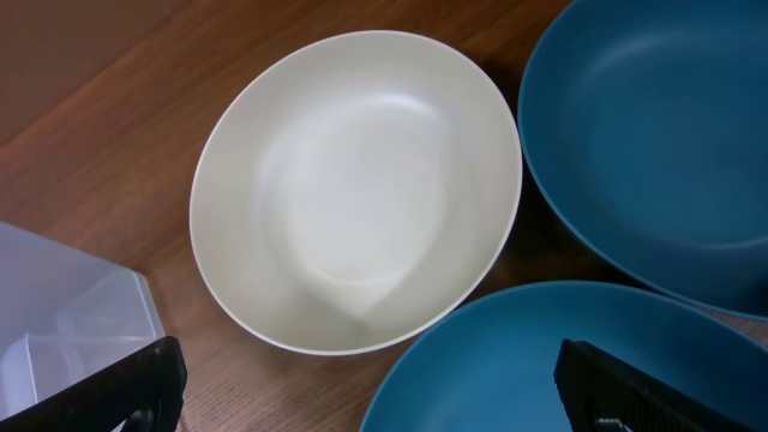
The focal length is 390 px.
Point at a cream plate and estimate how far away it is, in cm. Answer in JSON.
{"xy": [361, 193], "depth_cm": 27.2}
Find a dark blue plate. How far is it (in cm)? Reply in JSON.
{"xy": [510, 365], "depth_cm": 20.6}
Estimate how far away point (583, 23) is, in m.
0.232
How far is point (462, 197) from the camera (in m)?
0.248
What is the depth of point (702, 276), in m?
0.196
